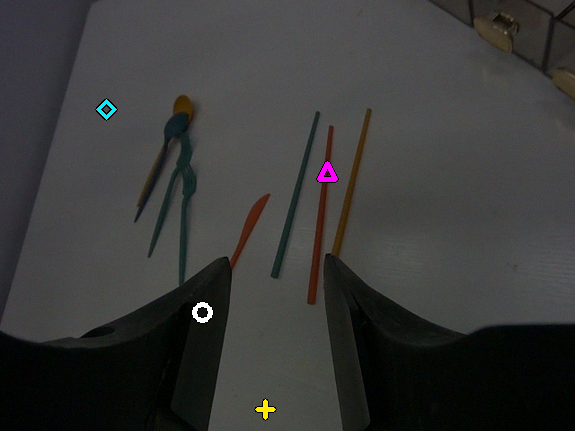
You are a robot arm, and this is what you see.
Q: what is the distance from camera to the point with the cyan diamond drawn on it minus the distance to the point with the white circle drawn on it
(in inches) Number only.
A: 21.0
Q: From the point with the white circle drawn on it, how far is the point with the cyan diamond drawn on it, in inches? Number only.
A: 25.7
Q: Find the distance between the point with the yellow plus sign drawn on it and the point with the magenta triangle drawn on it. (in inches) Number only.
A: 9.8
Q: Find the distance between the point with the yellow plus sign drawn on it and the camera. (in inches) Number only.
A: 13.8
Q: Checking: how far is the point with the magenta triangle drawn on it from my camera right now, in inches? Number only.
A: 14.6
